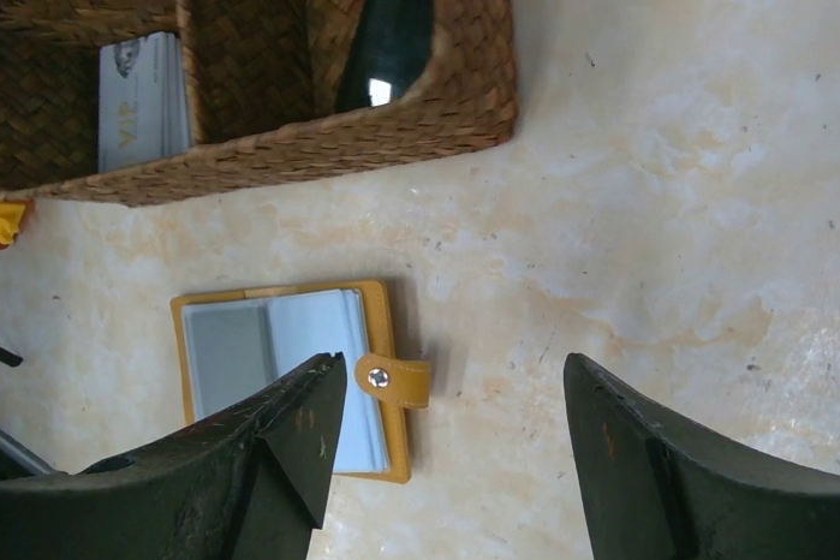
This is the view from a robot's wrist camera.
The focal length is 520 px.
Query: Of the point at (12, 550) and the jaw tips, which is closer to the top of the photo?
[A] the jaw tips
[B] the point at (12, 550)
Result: A
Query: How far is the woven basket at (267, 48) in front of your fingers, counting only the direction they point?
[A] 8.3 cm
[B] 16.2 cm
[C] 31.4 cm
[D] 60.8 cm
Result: B
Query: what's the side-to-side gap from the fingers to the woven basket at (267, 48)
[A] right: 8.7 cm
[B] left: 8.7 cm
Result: B
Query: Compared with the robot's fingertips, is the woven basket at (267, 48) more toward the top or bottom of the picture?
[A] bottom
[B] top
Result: B
